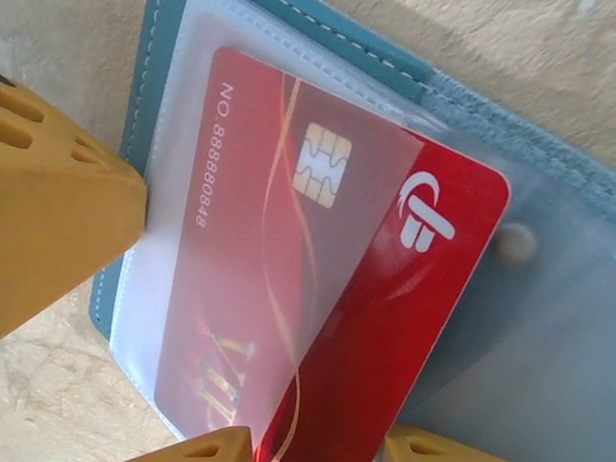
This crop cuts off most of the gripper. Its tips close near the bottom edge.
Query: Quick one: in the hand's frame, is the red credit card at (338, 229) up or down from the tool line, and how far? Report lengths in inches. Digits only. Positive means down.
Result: -1.6
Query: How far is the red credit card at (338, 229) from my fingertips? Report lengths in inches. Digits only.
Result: 1.7
